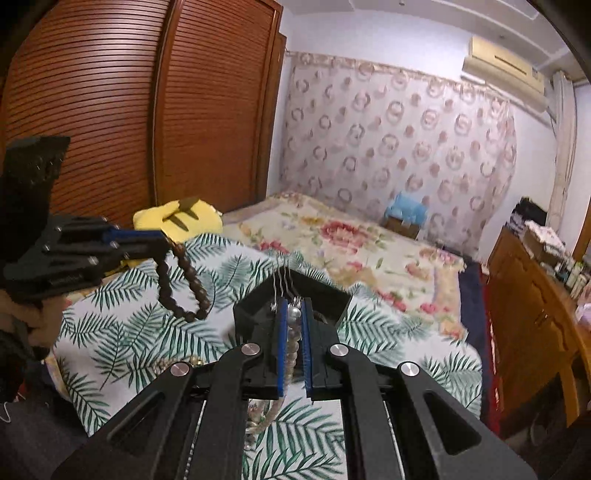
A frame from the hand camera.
Question: depth from camera for the spot at pixel <391, 399>
Answer in feet. Number only.
Answer: 0.2

Question: Is the spot at pixel <260, 435> nearer to the camera than the spot at pixel <480, 194>, or the other way round?
Answer: spot at pixel <260, 435>

Question: Work out how far the spot at pixel <280, 195> is from the camera's viewpoint. Answer in feet. Number only.
Answer: 5.1

Question: Report the depth value at the spot at pixel <152, 157>. Answer in feet. Number only.
Answer: 2.5

Question: Which would the camera see as farther away: the spot at pixel <410, 88> or the spot at pixel <330, 80>?
Answer: spot at pixel <330, 80>

Question: What's the as-the-crow-flies distance from the spot at pixel <410, 88> to the spot at pixel <280, 195>, in feet? Number only.
Answer: 5.0

Question: Judging from the image, how far is the spot at pixel <152, 157> from the spot at pixel <480, 194>, in feet? Number only.
Answer: 7.6

